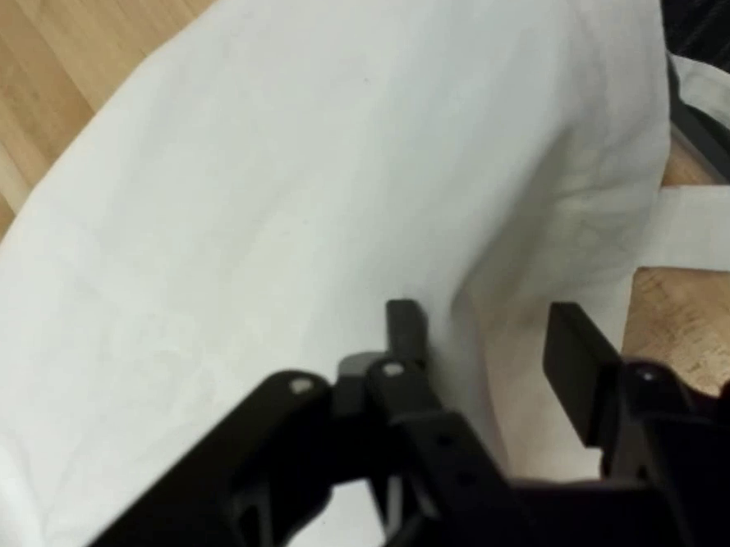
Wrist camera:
What's the depth of the point at (593,173) in this frame?
16.9 centimetres
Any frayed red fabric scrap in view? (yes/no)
no
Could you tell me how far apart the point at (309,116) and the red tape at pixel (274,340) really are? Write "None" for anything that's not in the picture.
None
